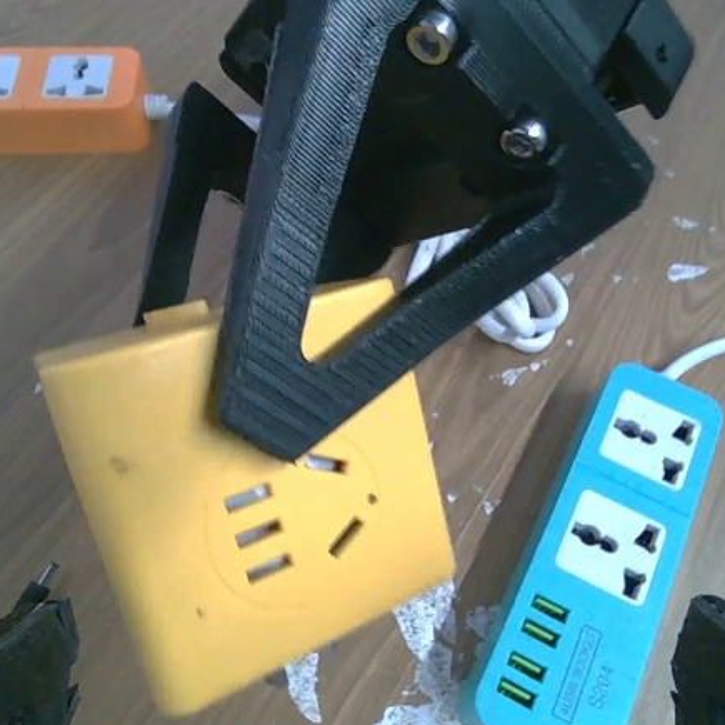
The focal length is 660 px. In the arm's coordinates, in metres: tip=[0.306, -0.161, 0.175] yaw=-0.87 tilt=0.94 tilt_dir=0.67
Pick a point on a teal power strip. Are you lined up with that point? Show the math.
Teal power strip: pixel (552, 690)
Going straight down, the gripper lands at: (357, 711)
Error right in the picture ≈ 0.064 m
Error up in the picture ≈ 0.003 m
Picture right, in the arm's axes = (cos(yaw), sin(yaw)) = (cos(-0.87), sin(-0.87)) = (0.645, -0.764)
Picture up, in the arm's axes = (-sin(yaw), cos(yaw)) = (0.764, 0.645)
Move = error right · picture right + error up · picture up = 0.064 · (0.645, -0.764) + 0.003 · (0.764, 0.645) = (0.044, -0.047) m
Target = tip + move = (0.306, -0.161) + (0.044, -0.047) = (0.350, -0.208) m
Distance to move = √(0.044² + (-0.047)²) = 0.064 m
Lined up (within 0.02 m)? 0.064 ≥ 0.02, so no
